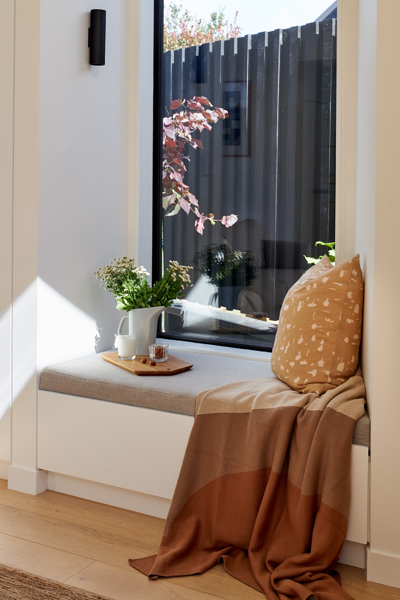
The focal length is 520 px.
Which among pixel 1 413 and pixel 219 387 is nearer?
pixel 219 387

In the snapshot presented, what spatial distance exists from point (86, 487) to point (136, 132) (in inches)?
67.8

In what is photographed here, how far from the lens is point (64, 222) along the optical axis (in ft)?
7.49

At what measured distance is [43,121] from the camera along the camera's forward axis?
2.14 meters

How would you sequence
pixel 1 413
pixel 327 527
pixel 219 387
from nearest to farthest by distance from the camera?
1. pixel 327 527
2. pixel 219 387
3. pixel 1 413

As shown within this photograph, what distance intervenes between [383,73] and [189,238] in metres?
1.42

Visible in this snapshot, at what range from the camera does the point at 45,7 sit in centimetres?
213

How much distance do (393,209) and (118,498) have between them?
1.48m

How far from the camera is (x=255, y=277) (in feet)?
8.58

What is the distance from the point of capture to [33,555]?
5.63 feet

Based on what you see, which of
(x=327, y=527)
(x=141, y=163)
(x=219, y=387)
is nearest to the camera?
(x=327, y=527)

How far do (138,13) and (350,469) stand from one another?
7.73 ft

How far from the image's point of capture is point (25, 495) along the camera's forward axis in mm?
2180

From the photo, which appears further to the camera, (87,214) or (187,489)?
(87,214)

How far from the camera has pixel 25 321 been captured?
7.19 feet

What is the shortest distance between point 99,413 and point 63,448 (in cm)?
24

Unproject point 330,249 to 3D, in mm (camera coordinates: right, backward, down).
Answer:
(611, -2453, -237)

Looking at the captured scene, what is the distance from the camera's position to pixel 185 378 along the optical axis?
2074 millimetres

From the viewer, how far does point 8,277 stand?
221cm

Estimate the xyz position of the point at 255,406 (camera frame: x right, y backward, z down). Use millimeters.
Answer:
(184, -1738, 353)

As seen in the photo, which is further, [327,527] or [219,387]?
[219,387]

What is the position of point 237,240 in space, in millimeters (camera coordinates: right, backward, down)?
(189, -2654, -302)

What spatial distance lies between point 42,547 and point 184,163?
1.90m
